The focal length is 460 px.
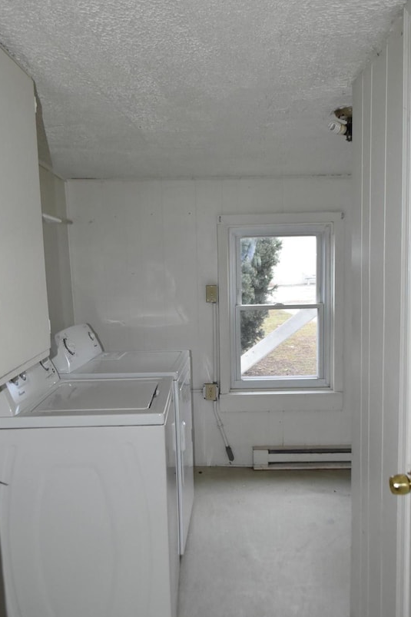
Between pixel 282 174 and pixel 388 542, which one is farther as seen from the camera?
pixel 282 174

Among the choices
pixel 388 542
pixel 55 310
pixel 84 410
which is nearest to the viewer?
pixel 388 542

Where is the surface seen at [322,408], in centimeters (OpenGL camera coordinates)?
(81, -69, -316)

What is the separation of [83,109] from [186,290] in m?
1.55

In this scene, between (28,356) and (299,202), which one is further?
(299,202)

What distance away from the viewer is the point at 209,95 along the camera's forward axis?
169cm

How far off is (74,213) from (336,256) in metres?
1.78

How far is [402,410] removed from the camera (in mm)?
1220

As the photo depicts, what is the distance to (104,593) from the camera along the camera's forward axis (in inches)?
61.6

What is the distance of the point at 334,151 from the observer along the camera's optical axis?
2533 mm

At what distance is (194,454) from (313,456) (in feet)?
2.73

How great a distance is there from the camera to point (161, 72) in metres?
1.49

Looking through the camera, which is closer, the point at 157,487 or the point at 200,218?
the point at 157,487

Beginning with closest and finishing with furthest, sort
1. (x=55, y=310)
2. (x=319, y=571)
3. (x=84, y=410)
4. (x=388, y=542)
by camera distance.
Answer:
(x=388, y=542), (x=84, y=410), (x=319, y=571), (x=55, y=310)

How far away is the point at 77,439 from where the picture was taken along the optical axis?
154 cm

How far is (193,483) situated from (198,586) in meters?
0.75

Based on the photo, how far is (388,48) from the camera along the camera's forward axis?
1.31 metres

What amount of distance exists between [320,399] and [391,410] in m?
1.91

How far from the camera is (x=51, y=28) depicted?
3.94 feet

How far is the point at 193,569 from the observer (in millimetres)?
2122

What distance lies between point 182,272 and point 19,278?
1872 millimetres

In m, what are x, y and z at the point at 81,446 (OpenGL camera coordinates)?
(-0.42, -0.47, -1.54)

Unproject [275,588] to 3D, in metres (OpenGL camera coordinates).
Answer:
(0.31, -1.25, -2.00)
